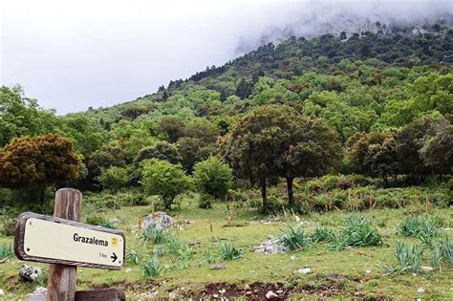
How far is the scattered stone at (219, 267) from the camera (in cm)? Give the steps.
Edge pixels: (209, 268), (226, 267)
Physical size ~ 34.4 cm
Apparent size = sqrt((226 - 209)**2 + (268 - 267)**2) = 17 px
Focal length ~ 430 px
Distance from the camera = focal length * physical size / apparent size = 430 * 34.4 / 17 = 870.1 cm
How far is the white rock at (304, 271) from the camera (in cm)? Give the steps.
Edge pixels: (297, 272), (311, 270)
Physical size ~ 26.2 cm
Apparent size = sqrt((311 - 297)**2 + (272 - 270)**2) = 14 px
Distance from the camera = focal length * physical size / apparent size = 430 * 26.2 / 14 = 804.7 cm
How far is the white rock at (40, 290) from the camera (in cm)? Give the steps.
Edge pixels: (33, 291), (46, 291)
Physical size ~ 26.8 cm
Apparent size = 46 - 33 = 13 px
Distance from the camera = focal length * physical size / apparent size = 430 * 26.8 / 13 = 886.5 cm
